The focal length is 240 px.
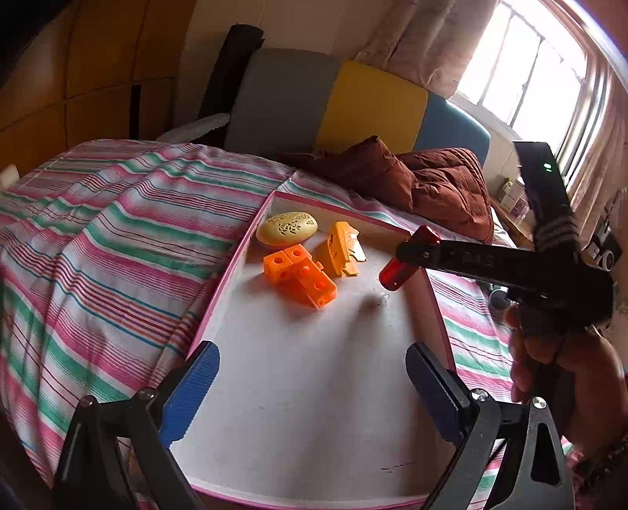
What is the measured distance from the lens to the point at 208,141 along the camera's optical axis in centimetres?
85.3

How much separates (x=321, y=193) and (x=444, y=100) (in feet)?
2.985

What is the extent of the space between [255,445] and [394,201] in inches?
16.64

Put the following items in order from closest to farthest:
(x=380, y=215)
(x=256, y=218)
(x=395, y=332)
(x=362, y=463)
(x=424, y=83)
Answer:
1. (x=362, y=463)
2. (x=395, y=332)
3. (x=256, y=218)
4. (x=380, y=215)
5. (x=424, y=83)

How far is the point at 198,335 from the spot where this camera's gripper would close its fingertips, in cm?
6.8

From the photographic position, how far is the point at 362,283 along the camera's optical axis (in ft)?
0.809

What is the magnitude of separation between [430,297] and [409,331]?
0.041 m

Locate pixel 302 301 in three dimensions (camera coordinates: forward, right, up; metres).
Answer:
(0.209, -0.008, -0.024)

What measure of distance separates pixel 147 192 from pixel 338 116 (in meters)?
0.783

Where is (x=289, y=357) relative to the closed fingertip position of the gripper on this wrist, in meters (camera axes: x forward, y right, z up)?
(0.038, -0.016, -0.026)

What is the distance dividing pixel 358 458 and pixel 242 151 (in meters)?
1.039

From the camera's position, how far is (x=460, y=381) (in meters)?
0.076

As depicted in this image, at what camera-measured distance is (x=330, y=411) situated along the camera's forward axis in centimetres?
14.5

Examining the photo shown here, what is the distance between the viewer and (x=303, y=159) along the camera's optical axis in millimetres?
428

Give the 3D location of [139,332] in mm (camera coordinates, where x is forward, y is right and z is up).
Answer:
(148, -133, -45)

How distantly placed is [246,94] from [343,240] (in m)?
0.905

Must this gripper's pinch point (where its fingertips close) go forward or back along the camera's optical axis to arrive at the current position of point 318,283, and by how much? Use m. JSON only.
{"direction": "forward", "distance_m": 0.069}

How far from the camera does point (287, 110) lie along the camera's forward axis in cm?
78.1

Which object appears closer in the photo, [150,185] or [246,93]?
[150,185]

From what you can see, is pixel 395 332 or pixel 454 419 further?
pixel 395 332

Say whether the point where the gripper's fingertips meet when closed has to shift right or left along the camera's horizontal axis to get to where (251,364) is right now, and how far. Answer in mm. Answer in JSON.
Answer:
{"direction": "left", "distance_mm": 42}

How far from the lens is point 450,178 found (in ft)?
1.692

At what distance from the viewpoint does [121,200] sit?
0.233 m

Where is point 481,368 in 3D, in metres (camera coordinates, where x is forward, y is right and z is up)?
(0.209, 0.192, -0.106)

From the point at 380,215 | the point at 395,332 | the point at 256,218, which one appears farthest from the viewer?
the point at 380,215

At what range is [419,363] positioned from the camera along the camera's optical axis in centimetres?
9.7
